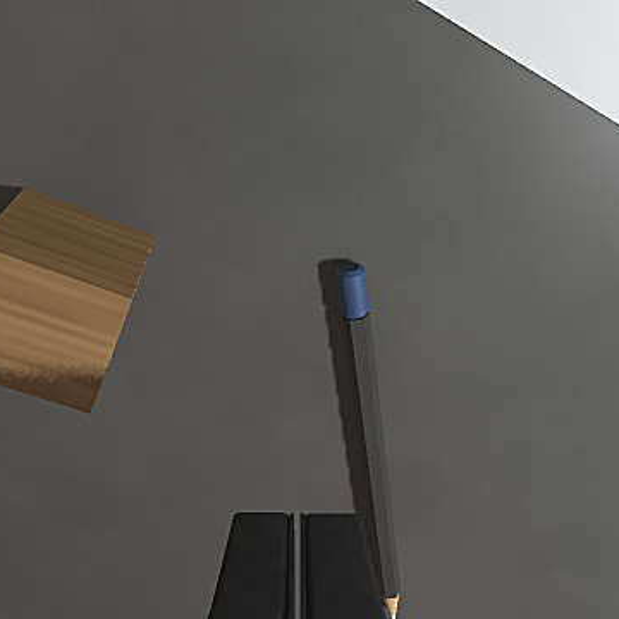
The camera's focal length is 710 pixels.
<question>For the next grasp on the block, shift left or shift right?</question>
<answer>Left</answer>
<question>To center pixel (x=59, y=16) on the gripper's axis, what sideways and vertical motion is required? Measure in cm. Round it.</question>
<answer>5 centimeters left; 8 centimeters up</answer>
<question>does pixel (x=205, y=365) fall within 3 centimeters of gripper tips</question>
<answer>Nope</answer>
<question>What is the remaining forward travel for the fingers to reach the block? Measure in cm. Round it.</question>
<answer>4 centimeters</answer>
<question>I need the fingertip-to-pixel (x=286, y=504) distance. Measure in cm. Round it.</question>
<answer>9 centimeters</answer>
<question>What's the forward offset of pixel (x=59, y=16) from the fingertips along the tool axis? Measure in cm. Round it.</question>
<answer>7 centimeters</answer>
